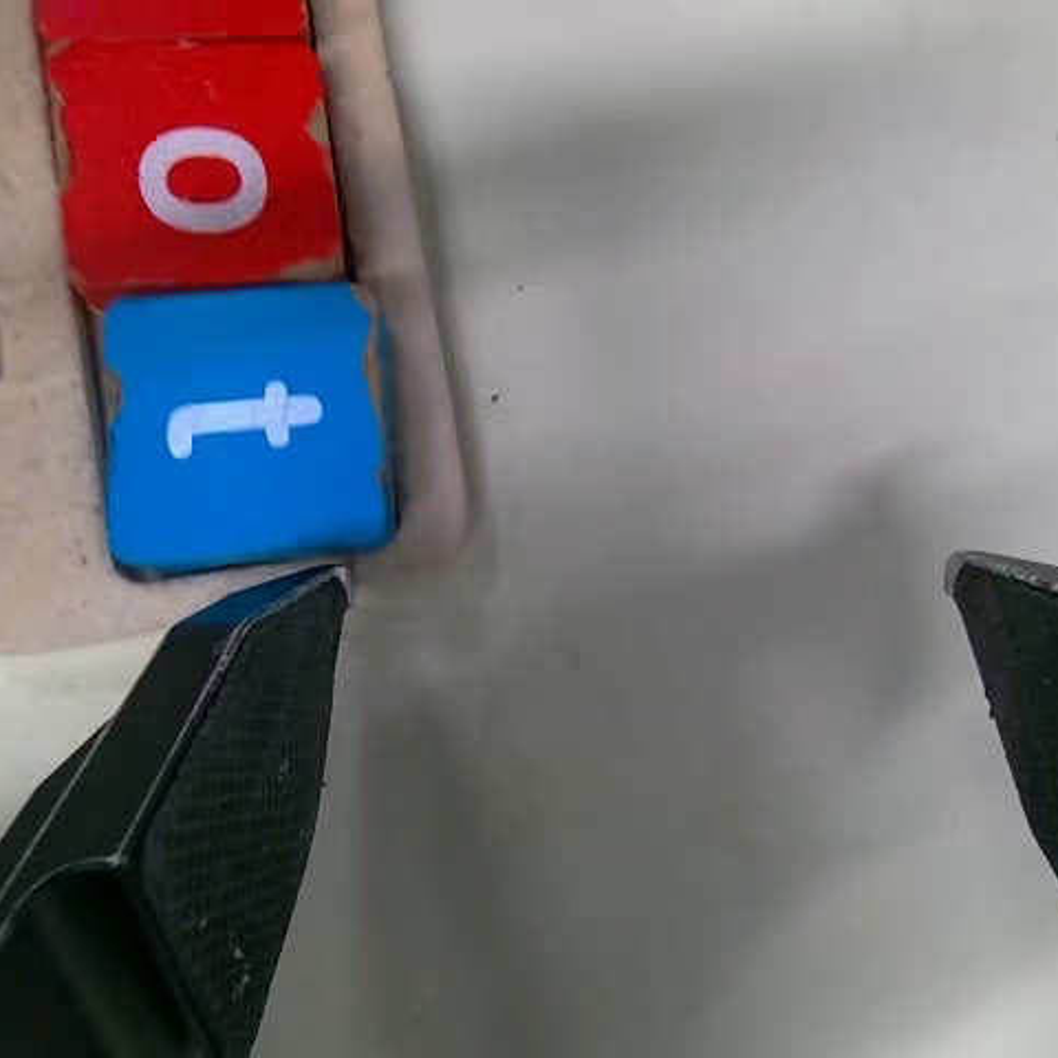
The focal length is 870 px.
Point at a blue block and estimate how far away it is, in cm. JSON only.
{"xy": [250, 428], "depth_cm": 10.3}
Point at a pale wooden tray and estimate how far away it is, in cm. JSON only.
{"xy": [23, 578], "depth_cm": 10.3}
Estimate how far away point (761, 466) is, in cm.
14.6
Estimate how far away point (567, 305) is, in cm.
14.2
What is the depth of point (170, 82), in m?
0.108
